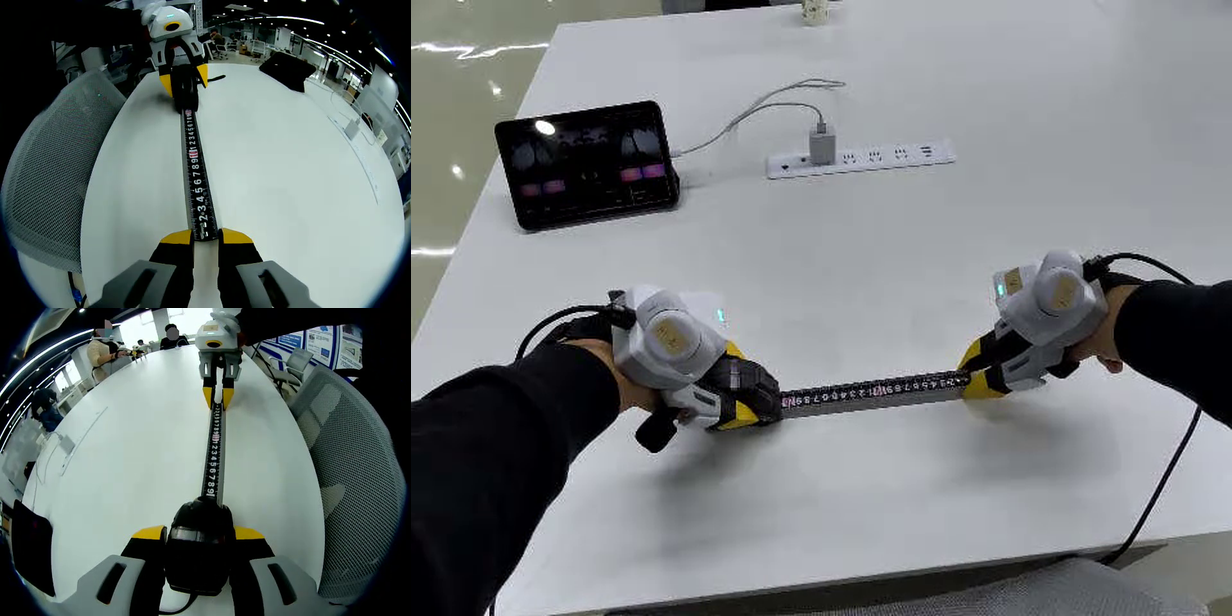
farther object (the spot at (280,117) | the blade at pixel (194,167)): spot at (280,117)
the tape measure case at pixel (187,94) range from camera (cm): 21.6
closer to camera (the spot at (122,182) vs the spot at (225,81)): spot at (122,182)
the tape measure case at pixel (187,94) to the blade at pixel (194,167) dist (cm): 13.9
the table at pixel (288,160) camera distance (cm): 17.2
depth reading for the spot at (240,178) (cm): 16.0
